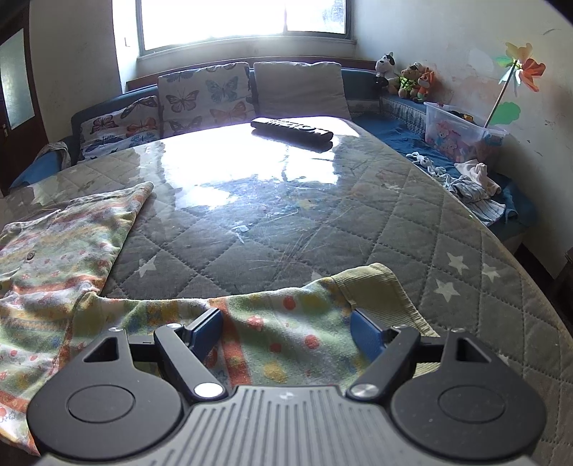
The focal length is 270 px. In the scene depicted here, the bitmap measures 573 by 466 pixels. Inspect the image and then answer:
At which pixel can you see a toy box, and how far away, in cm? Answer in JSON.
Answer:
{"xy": [462, 133], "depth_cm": 99.0}

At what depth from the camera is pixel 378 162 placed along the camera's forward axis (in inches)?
14.18

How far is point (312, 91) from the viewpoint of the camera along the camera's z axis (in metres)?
1.518

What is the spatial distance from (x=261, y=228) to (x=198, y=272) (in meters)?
0.072

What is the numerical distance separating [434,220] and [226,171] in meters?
0.263

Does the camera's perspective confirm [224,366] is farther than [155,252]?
No

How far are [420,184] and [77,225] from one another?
44.6 centimetres

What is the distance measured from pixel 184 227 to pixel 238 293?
0.105m

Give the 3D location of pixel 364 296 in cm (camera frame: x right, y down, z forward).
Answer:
(4.9, 3.1, 16.3)

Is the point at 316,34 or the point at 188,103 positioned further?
the point at 316,34

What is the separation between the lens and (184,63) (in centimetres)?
184.8

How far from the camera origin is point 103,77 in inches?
50.48

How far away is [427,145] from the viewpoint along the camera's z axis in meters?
1.227

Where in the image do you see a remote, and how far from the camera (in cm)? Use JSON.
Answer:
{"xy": [292, 131], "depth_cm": 43.0}

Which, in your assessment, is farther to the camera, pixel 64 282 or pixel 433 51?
pixel 433 51

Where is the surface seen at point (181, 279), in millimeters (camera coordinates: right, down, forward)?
(-83, 24, 199)

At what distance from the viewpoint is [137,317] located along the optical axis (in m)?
0.154

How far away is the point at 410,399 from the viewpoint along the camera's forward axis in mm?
47

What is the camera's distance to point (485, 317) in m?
0.160
